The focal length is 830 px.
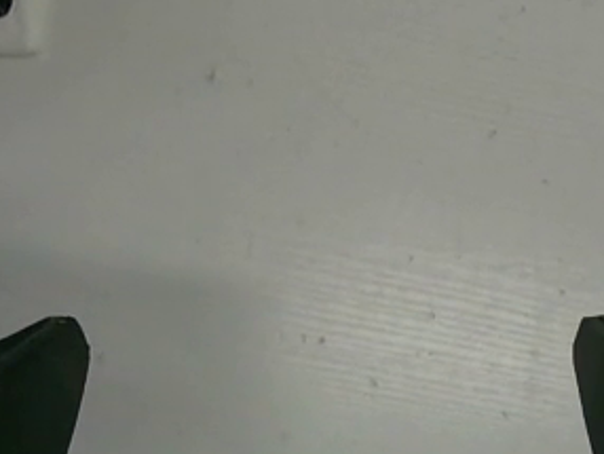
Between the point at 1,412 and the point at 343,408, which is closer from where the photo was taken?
the point at 1,412

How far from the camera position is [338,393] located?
364 mm

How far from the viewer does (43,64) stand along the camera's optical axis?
362 millimetres

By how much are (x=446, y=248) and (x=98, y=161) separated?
0.16m

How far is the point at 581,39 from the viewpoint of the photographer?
15.58 inches

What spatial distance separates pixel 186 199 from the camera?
36.4 cm

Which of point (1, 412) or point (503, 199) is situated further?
point (503, 199)

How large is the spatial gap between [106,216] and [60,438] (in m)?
0.22

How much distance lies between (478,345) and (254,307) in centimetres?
10.4

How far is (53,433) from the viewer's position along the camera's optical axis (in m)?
0.14

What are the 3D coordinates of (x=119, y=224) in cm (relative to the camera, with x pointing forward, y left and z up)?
(35.9, 7.8, 0.1)

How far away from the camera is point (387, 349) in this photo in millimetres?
369

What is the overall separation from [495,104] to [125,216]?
0.18m

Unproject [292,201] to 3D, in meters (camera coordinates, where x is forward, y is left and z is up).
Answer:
(0.370, 0.004, 0.011)

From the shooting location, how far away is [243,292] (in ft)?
1.19

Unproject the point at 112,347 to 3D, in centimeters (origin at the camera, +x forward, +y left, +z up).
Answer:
(35.4, 7.9, -5.1)

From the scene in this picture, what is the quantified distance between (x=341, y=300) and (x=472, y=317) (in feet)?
0.20

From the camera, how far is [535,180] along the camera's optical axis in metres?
0.39

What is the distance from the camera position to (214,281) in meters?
0.36

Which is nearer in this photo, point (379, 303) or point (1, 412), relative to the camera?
point (1, 412)

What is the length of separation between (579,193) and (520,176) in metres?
0.03
